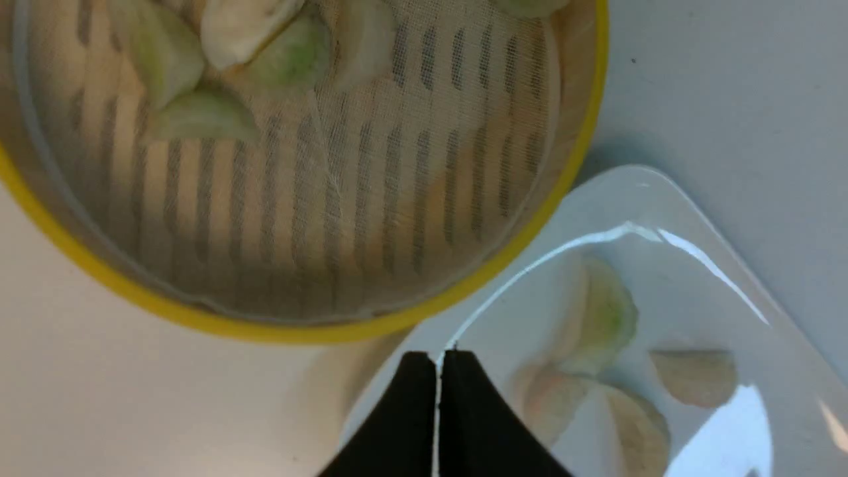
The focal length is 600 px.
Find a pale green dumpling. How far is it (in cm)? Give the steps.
Position in the image: (289, 65)
Edge pixels: (267, 88), (327, 28)
Size in the image = √((327 - 267)² + (88 - 28)²) = 85 px
Real size ≈ 3.9 cm
Distance from the camera = focal length · real size / size in the image = 600 · 3.9 / 85 = 27.5 cm
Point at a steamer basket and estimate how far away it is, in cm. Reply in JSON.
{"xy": [310, 236], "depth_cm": 27.5}
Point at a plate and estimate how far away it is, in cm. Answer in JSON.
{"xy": [628, 219], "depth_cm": 32.5}
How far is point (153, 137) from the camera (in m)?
0.262
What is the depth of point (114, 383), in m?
0.281
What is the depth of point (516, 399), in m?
0.308
